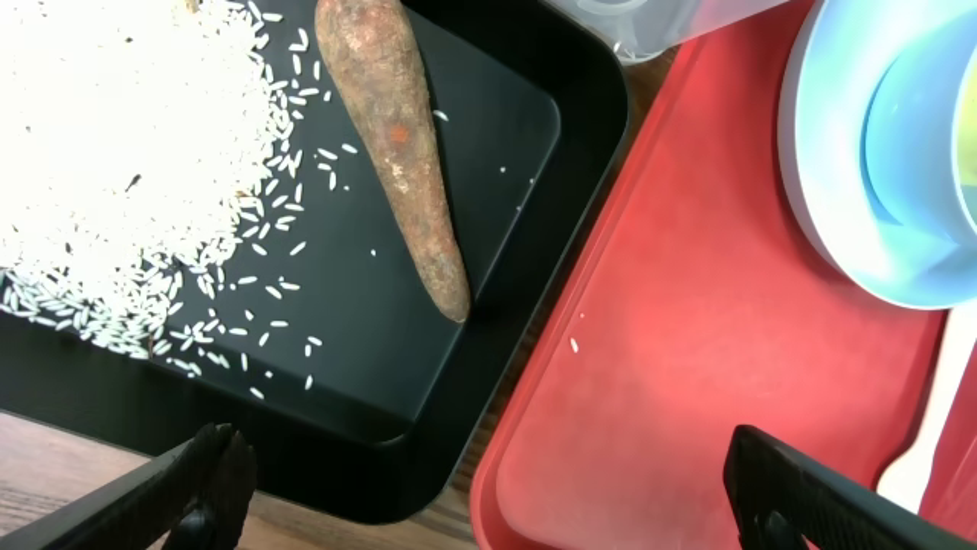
The forward distance from the fingertips along the gripper's pointing direction to the red tray at (727, 335) is 134 mm.
Compared with the fingertips, the black tub at (357, 440) sits off to the side by 54 mm left.
Right now, the white spoon at (904, 482) is 300 mm from the gripper tips.
The side offset from the fingertips to the red tray at (727, 335) works out to 117 mm right.
Looking down the gripper's axis, the fingertips are behind the black tub at (357, 440) by 85 mm.
